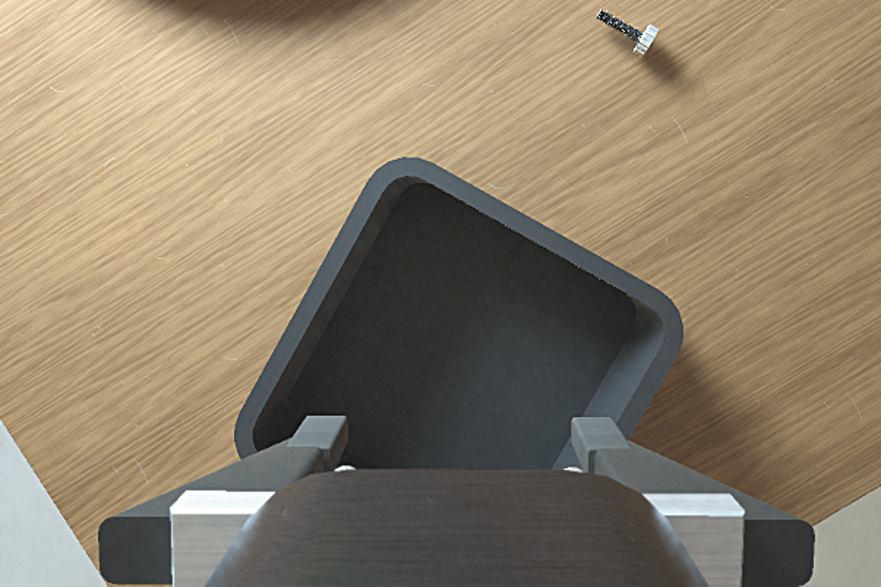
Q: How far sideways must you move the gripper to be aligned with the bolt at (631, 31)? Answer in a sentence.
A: The left-right offset of the bolt at (631, 31) with respect to the end effector is 7.9 cm to the right.
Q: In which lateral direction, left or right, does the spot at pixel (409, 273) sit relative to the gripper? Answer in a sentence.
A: The spot at pixel (409, 273) lies to the gripper's left.
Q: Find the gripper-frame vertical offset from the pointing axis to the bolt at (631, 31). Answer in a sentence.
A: The end-effector-frame vertical offset from the gripper line to the bolt at (631, 31) comes out to 13.1 cm up.
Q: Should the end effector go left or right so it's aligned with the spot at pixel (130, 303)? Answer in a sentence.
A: Horizontally, the spot at pixel (130, 303) is offset from the gripper to the left.
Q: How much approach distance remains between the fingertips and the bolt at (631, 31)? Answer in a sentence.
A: The approach-axis offset between the TCP and the bolt at (631, 31) is 14.3 cm.
